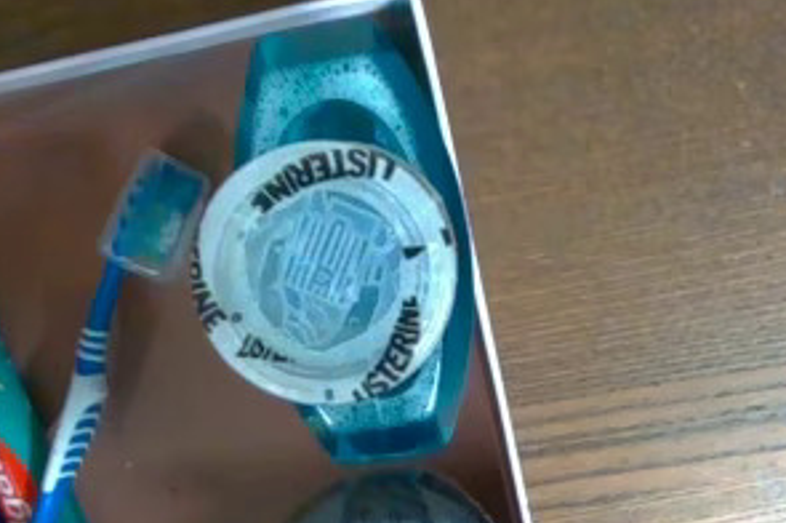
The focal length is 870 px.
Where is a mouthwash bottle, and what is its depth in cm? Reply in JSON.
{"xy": [337, 86], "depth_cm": 13.6}
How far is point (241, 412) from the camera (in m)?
0.28
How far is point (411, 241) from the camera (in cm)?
10.1
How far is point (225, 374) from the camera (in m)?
0.28
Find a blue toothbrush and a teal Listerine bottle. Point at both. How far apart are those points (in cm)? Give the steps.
Blue toothbrush: at (158, 212), depth ~ 26.1 cm
Teal Listerine bottle: at (366, 254), depth ~ 10.1 cm
Gap across the image ~ 7.4 cm
Depth gap = 26.1 - 10.1 = 16.0 cm
Distance = sqrt(gap across the image**2 + depth gap**2) = sqrt(7.4**2 + 16.0**2) = 17.6 cm
